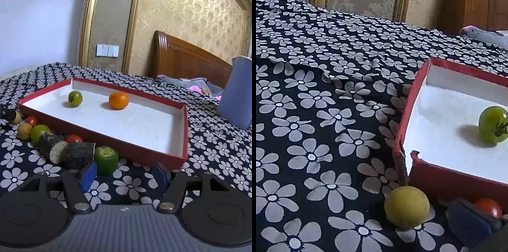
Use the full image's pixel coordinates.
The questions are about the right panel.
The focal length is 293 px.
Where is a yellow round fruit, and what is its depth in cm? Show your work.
Location: (407, 206)
Edges: (386, 218), (426, 196)
Size in pixels = sqrt((426 - 386)**2 + (218 - 196)**2) = 46 px
Physical size ~ 2.7 cm
Distance from the camera = focal length * physical size / size in pixels = 293 * 2.7 / 46 = 17.2 cm
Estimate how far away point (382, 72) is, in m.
0.352
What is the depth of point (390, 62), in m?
0.396
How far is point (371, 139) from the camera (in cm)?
23.5
